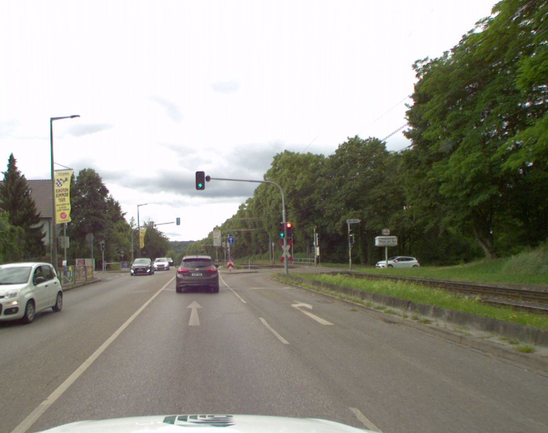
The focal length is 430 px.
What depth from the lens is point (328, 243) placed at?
53625 mm

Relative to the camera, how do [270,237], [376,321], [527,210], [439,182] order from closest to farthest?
[376,321]
[439,182]
[527,210]
[270,237]

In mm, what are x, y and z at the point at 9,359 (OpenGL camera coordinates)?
(-4084, -2164, -5795)

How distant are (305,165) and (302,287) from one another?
38552 mm

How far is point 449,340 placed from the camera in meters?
7.83

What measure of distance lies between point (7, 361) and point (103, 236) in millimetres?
43727

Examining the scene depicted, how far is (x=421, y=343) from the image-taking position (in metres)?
7.59

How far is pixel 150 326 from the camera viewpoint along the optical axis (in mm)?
8681

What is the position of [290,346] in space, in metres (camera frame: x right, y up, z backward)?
(0.22, -2.08, -6.94)

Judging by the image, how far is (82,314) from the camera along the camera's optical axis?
423 inches

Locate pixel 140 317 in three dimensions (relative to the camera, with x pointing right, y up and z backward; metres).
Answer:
(-3.30, -2.44, -9.91)

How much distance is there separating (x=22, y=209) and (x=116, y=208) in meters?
26.5

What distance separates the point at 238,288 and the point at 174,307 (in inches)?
294

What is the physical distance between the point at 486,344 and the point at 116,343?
5.95 metres

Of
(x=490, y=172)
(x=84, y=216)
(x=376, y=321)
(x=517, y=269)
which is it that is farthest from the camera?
(x=84, y=216)

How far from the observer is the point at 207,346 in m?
6.76

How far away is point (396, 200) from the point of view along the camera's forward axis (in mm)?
48144

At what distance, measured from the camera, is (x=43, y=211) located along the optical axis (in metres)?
52.8

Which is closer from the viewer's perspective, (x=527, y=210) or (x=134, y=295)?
(x=134, y=295)

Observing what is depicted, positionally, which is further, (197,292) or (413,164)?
(413,164)

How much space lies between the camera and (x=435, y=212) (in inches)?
1290

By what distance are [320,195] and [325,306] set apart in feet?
127

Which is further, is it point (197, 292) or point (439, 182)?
point (439, 182)
